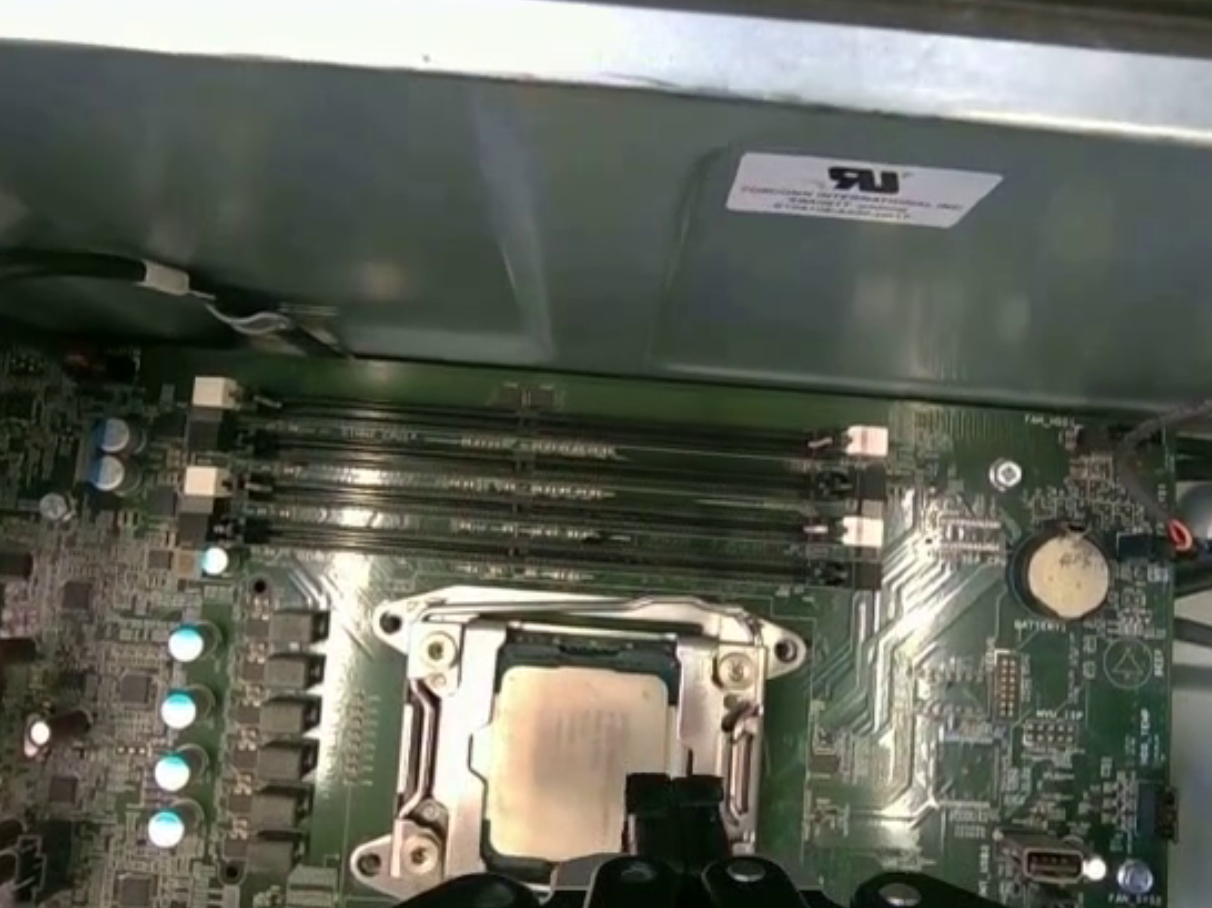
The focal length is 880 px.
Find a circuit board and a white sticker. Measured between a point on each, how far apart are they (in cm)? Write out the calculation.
Circuit board: pixel (955, 715), depth ≈ 21.1 cm
White sticker: pixel (806, 187), depth ≈ 10.7 cm
Gap in the image plane ≈ 10.9 cm
Depth gap = 21.1 - 10.7 = 10.4 cm
Distance = √(gap in the image plane² + depth gap²) = √(10.9² + 10.4²) = 15.1 cm
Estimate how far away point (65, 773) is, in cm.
20.3
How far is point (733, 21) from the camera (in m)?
0.067
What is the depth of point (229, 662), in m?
0.206
